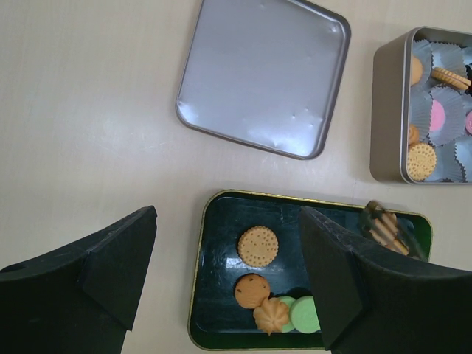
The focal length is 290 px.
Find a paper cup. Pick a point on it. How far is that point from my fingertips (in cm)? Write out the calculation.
Where the fingertips would meet: pixel (226, 212), depth ≈ 14.9 cm
Paper cup: pixel (453, 129), depth ≈ 38.9 cm
Ahead = object depth - fingertip depth = 38.9 - 14.9 = 24.0 cm
Right of the fingertips ≈ 29.9 cm
Down from the fingertips ≈ -8.7 cm
Distance = √(ahead² + right² + down²) = √(24.0² + 29.9² + (-8.7)²) = 39.3 cm
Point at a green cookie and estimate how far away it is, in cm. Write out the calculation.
Position in the image: (304, 317)
Edge pixels: (299, 299), (307, 333)
Span in the image = √((307 - 299)² + (333 - 299)²) = 35 px
Actual span ≈ 4.4 cm
Distance from the camera = focal length · actual span / span in the image = 290 · 4.4 / 35 = 36.5 cm
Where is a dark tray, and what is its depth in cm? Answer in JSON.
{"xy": [220, 324], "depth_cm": 34.0}
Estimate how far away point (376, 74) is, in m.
0.372
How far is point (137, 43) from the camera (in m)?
0.306
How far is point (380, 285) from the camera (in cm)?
6.7
